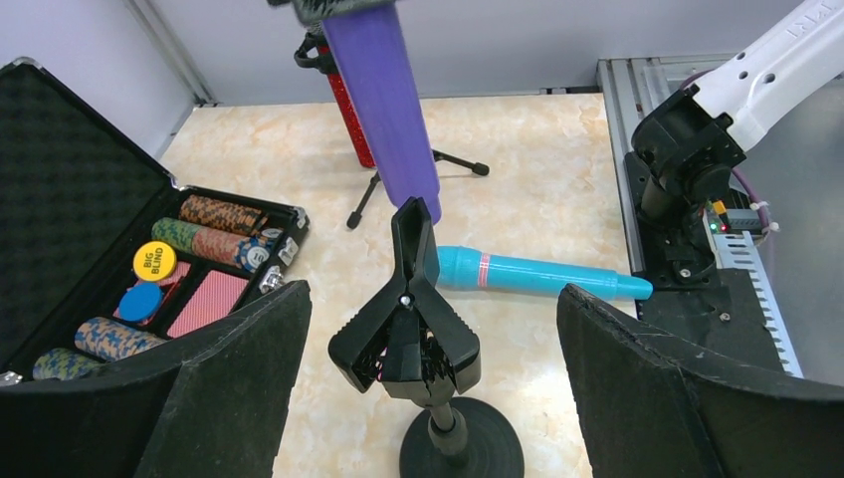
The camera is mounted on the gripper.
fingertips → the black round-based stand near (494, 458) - 291 mm
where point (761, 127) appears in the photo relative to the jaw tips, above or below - Above
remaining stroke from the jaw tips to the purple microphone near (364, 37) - 98 mm
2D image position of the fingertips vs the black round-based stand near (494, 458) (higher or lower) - Higher
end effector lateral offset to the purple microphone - Left by 27 mm
